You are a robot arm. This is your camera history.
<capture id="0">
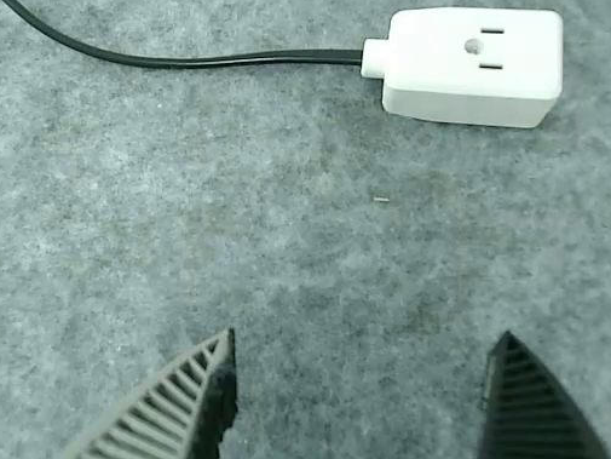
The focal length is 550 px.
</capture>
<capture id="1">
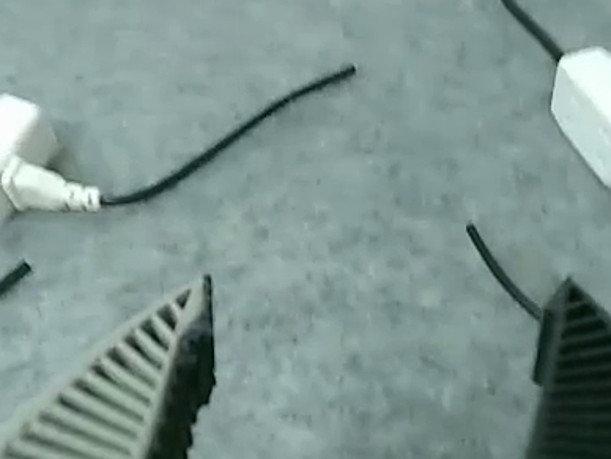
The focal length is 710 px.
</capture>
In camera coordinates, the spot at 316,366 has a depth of twenty-three centimetres.
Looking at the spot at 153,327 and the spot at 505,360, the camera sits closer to the spot at 153,327.
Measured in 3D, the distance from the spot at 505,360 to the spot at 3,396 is sixteen centimetres.
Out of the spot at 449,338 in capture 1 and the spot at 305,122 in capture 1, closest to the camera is the spot at 449,338 in capture 1.
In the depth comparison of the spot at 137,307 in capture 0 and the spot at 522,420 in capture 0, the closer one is the spot at 522,420 in capture 0.
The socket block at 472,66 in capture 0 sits sixteen centimetres from the camera.
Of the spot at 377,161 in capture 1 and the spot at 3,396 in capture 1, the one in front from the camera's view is the spot at 3,396 in capture 1.
